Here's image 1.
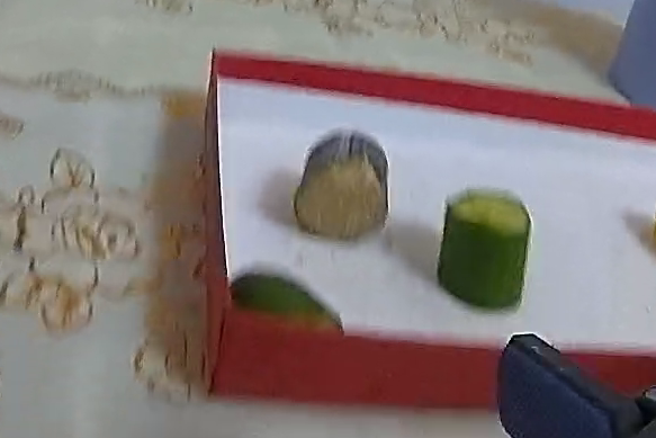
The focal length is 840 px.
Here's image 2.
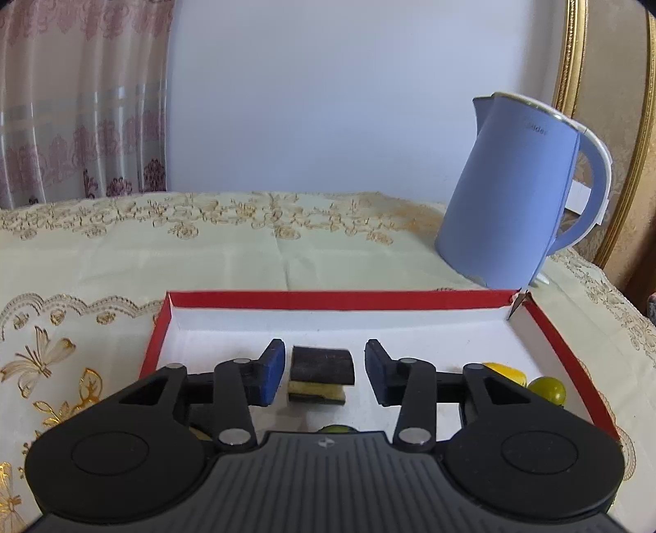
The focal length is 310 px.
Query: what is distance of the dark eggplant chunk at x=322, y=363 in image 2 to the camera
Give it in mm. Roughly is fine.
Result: Along the camera's viewing axis, the dark eggplant chunk at x=322, y=363 in image 2 is 164 mm out.
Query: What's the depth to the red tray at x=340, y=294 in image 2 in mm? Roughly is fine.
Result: The distance between the camera and the red tray at x=340, y=294 in image 2 comes out to 222 mm.
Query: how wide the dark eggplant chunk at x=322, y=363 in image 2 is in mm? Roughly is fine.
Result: The dark eggplant chunk at x=322, y=363 in image 2 is roughly 35 mm across.
